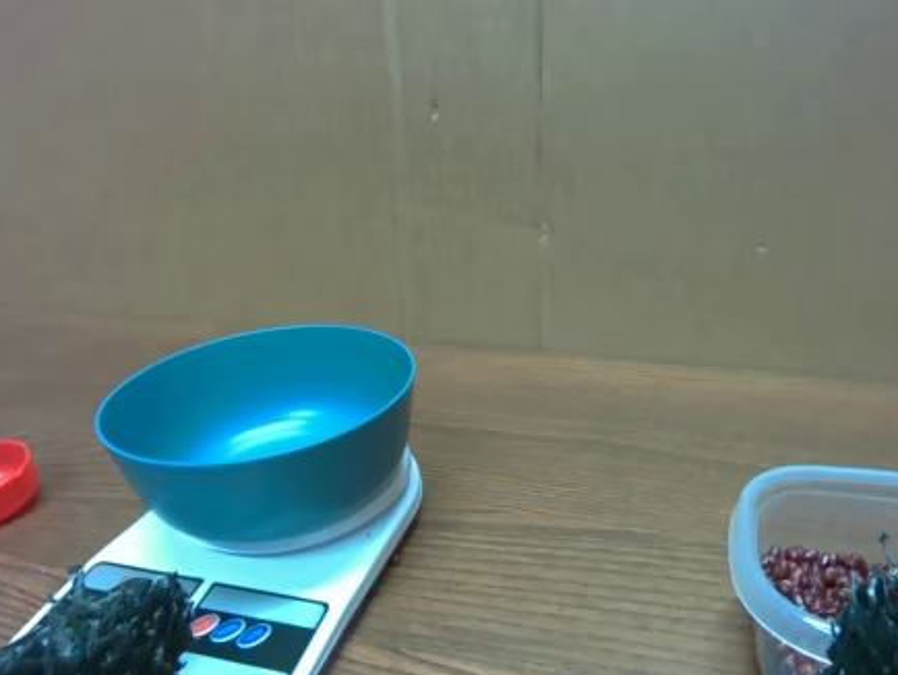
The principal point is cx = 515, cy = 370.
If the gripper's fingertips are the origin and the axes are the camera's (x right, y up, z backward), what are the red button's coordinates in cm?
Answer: -14.9, -8.7, -22.7
